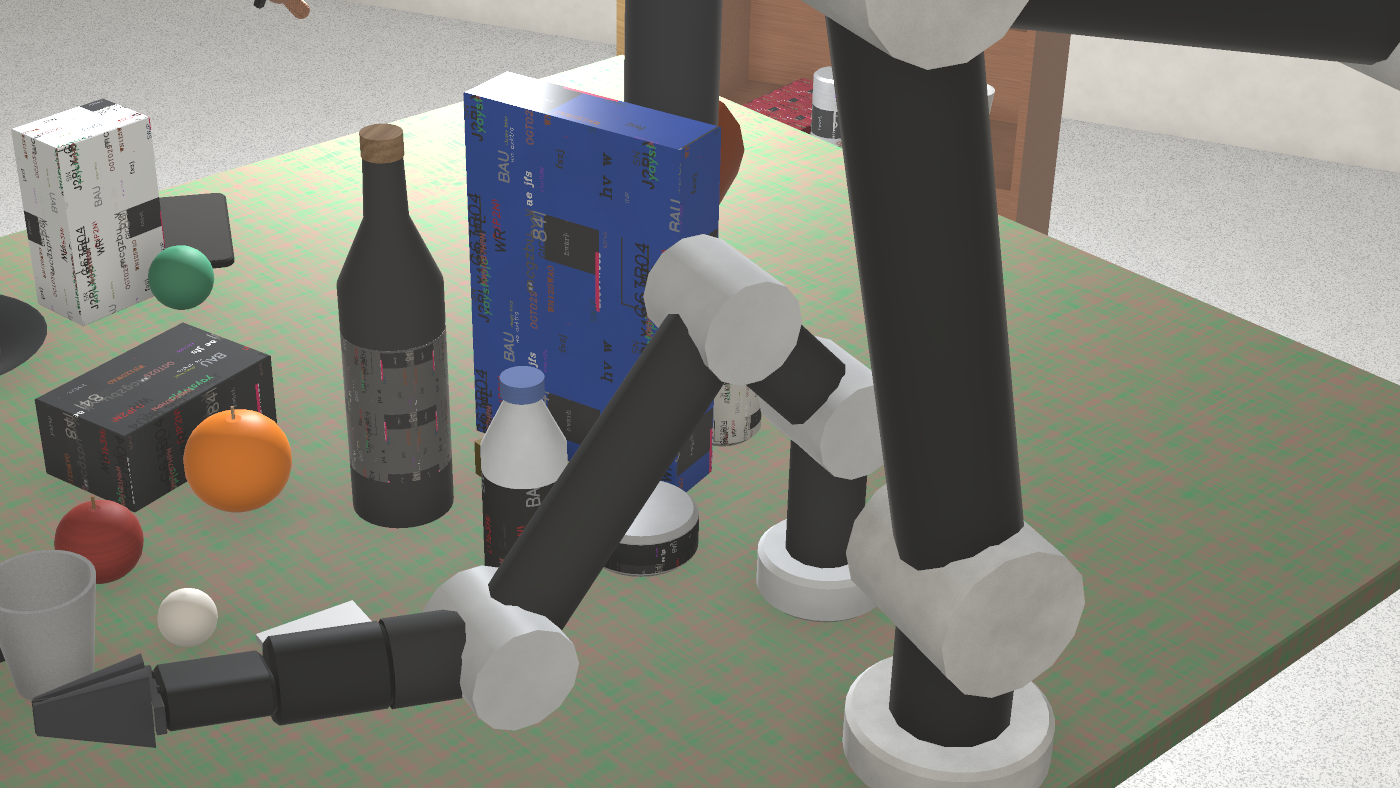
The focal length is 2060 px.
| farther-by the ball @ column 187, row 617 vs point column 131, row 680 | 0.20 m |
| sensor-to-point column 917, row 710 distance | 1.27 m |
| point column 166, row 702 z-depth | 1.17 m |
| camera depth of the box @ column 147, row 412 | 1.54 m |
